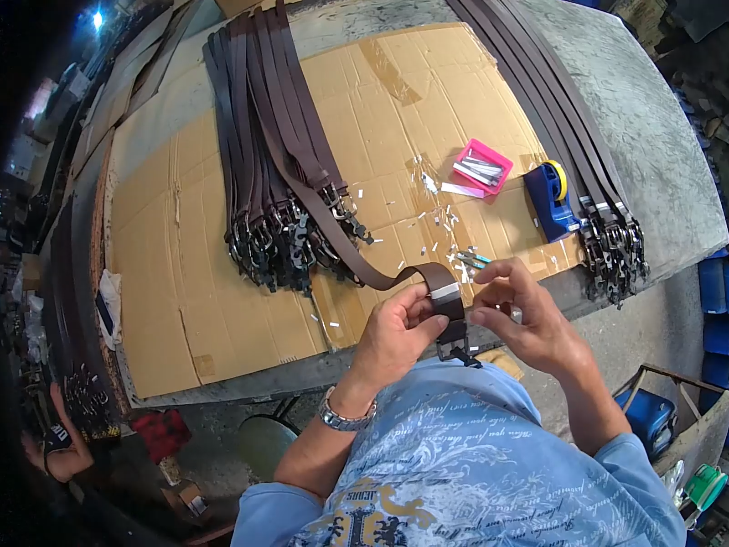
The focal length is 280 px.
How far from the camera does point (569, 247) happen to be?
0.48 m

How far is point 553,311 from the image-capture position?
214mm

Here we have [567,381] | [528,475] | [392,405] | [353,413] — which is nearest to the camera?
[528,475]

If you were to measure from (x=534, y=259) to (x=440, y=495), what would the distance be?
478 mm

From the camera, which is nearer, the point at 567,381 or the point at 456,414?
the point at 567,381

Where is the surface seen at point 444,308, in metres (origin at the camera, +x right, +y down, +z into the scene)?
(0.091, 0.040, 0.310)

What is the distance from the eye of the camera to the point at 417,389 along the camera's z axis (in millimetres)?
353

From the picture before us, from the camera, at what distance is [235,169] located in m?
0.59

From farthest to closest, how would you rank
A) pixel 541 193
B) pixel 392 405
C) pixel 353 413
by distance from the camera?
pixel 541 193
pixel 392 405
pixel 353 413

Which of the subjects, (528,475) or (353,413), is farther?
(353,413)

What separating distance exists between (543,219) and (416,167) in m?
0.28

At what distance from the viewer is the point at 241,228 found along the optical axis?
1.729 feet

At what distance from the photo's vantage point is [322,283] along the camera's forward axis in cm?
56.3

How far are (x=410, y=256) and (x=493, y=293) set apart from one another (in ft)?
0.92

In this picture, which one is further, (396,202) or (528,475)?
(396,202)

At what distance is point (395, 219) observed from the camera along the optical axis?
544 mm

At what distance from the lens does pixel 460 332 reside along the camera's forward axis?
332 mm

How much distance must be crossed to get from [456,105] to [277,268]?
20.82 inches

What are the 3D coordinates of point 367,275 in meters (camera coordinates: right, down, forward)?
(0.005, 0.004, 0.522)

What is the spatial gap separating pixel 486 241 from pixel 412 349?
13.24 inches

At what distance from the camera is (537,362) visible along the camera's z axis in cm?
21.7

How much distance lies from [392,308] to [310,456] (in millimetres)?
208

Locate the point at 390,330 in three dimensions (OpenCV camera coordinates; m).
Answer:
(0.025, 0.057, 0.277)
